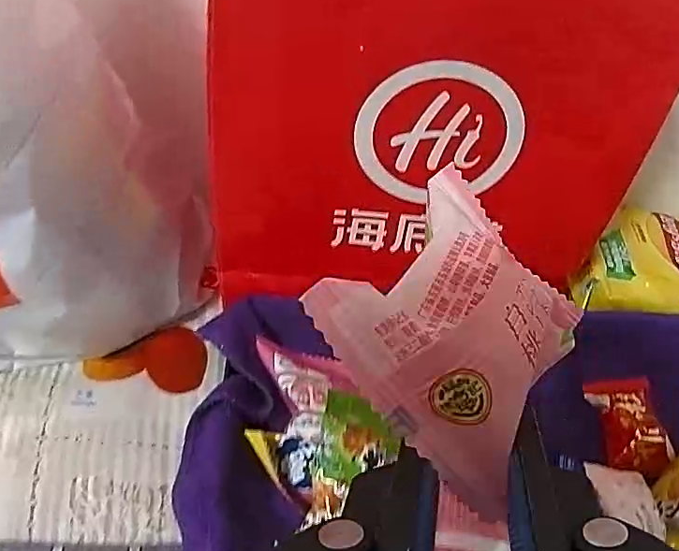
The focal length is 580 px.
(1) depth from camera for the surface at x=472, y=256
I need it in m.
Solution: About 0.122 meters
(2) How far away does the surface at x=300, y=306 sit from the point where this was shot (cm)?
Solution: About 34.7 centimeters
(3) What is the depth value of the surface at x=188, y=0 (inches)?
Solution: About 12.1 inches
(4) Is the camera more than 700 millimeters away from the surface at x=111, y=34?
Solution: No
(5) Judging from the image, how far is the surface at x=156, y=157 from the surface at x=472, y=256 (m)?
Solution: About 0.251 meters
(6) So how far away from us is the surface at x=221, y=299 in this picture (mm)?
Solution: About 354 millimeters
